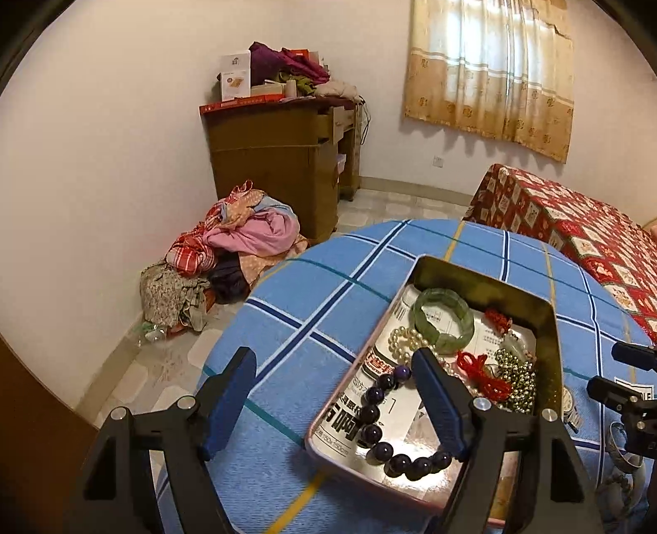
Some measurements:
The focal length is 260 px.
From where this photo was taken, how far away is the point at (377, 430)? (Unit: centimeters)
13.5 centimeters
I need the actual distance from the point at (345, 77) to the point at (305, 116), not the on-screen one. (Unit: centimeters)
122.1 centimeters
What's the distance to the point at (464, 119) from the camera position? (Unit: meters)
1.567 meters
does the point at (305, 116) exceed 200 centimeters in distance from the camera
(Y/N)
N
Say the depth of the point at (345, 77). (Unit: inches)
66.6 inches
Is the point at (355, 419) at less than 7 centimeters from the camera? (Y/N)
N
